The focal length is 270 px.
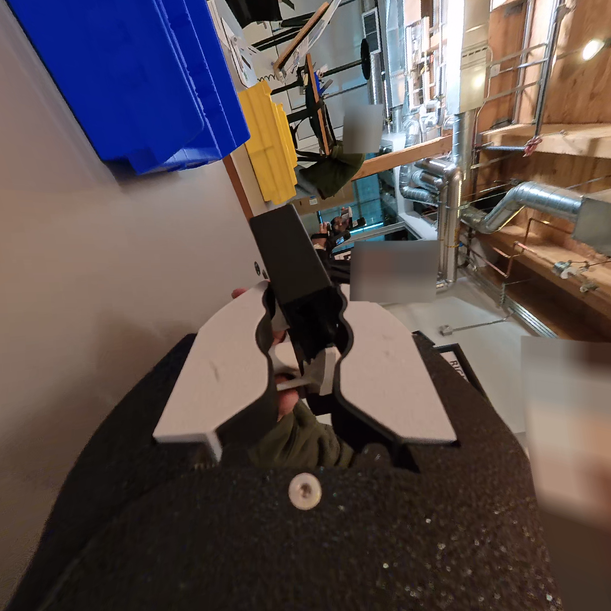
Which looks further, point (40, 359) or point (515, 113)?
point (515, 113)

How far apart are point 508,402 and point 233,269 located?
10.296 feet

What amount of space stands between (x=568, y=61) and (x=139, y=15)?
4.104 meters

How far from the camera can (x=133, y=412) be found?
0.067 metres

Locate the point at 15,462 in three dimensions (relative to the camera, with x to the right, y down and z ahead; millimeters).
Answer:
(-145, 79, 133)

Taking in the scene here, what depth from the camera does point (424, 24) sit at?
13.369ft

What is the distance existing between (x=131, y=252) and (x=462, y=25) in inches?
154.10

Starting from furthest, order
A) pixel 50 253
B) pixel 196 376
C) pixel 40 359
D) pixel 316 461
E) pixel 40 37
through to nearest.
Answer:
pixel 316 461
pixel 40 37
pixel 50 253
pixel 40 359
pixel 196 376

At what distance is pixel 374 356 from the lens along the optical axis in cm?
8.3

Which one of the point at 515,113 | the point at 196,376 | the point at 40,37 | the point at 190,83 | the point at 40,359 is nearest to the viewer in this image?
the point at 196,376

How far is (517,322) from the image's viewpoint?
3319 millimetres

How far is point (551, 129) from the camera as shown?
269.3 cm

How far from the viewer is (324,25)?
97.6cm

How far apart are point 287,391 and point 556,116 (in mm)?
4187

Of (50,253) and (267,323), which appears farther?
(50,253)

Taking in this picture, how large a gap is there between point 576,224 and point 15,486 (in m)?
2.884

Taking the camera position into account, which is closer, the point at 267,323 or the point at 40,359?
the point at 267,323

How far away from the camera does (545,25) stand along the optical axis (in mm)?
2657

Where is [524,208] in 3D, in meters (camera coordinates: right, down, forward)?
(2.796, -1.232, 3.420)

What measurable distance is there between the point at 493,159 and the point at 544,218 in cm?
97.5

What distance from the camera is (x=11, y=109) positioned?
175 millimetres

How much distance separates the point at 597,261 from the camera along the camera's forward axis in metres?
2.533

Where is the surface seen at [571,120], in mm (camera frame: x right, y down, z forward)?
(2619, -1817, 2650)
